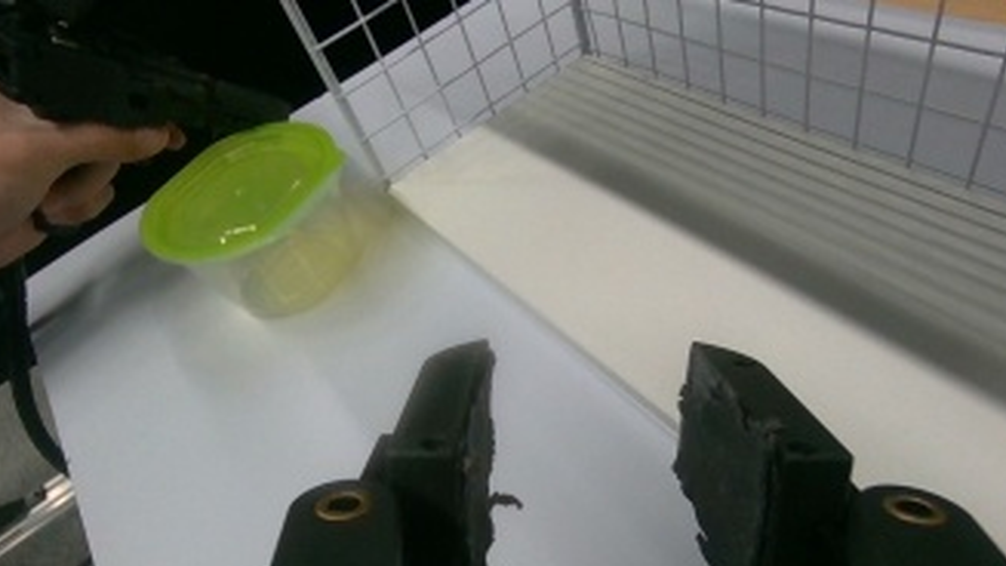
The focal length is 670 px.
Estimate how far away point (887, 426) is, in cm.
21.4
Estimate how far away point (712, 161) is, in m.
0.32
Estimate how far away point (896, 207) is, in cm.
26.6
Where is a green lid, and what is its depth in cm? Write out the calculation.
Position in the image: (244, 192)
Edge pixels: (157, 257), (324, 131)
Size in pixels = √((324 - 157)² + (257 - 131)²) = 209 px
Real size ≈ 10.3 cm
Distance = focal length · real size / size in pixels = 670 · 10.3 / 209 = 33.0 cm
